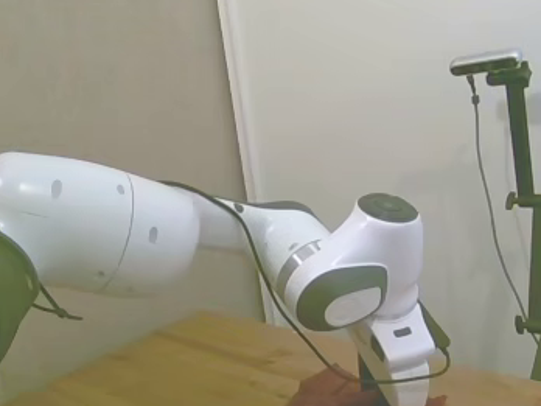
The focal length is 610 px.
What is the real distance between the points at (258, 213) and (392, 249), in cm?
15.9
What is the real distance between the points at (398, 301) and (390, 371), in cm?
8.3
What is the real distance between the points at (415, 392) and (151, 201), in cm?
40.4
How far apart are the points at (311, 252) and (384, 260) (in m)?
0.08
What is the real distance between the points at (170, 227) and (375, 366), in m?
0.39
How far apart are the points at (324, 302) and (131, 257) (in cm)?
22.6
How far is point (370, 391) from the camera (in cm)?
88.9
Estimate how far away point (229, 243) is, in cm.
69.1
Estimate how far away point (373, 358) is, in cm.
78.6
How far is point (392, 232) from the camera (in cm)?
65.2
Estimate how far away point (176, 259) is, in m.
0.52
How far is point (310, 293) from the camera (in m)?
0.64
